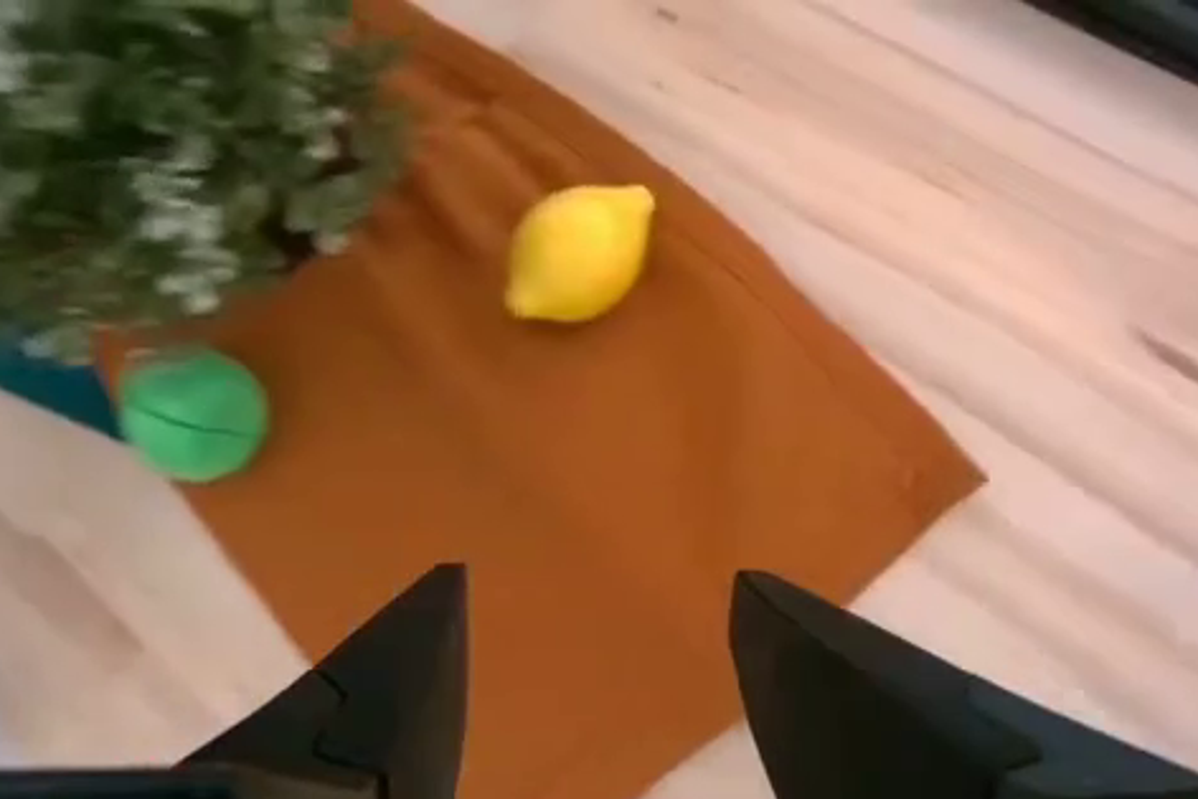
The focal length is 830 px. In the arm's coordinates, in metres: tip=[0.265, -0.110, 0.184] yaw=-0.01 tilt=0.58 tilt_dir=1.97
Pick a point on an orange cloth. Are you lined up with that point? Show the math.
Orange cloth: at (668, 483)
Where the gripper would land: (670, 604)
Offset right in the picture ≈ 0.001 m
Offset up in the picture ≈ 0.042 m
Picture right, in the arm's axes = (cos(yaw), sin(yaw)) = (cos(-0.01), sin(-0.01)) = (1.000, -0.010)
Picture up, in the arm's axes = (-sin(yaw), cos(yaw)) = (0.010, 1.000)
Move = offset right × picture right + offset up × picture up = 0.001 × (1.000, -0.010) + 0.042 × (0.010, 1.000) = (0.001, 0.042) m
Target = tip + move = (0.265, -0.110) + (0.001, 0.042) = (0.266, -0.068) m
Distance to move = √(0.001² + 0.042²) = 0.042 m
Lined up (within 0.02 m)? 0.042 ≥ 0.02, so no
